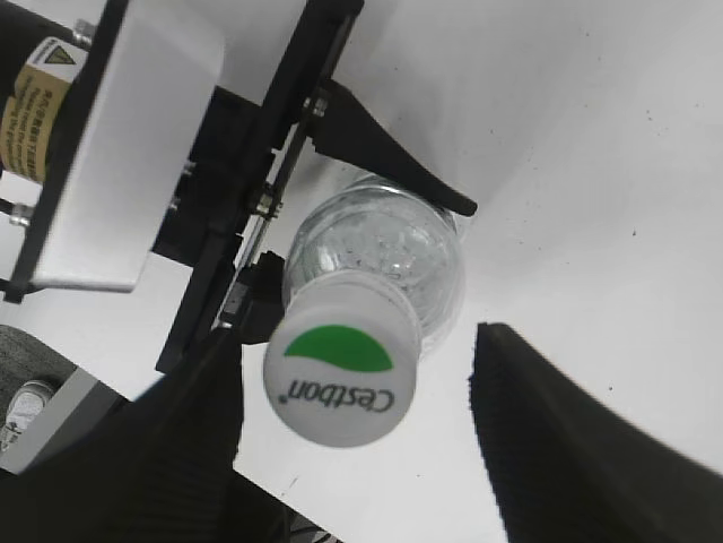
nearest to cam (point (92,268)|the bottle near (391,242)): point (92,268)
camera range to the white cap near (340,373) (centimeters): 10.7
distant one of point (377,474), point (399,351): point (377,474)
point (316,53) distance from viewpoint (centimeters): 19.3
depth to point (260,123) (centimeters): 18.5
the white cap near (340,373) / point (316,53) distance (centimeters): 12.7
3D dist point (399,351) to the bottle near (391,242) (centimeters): 6.3
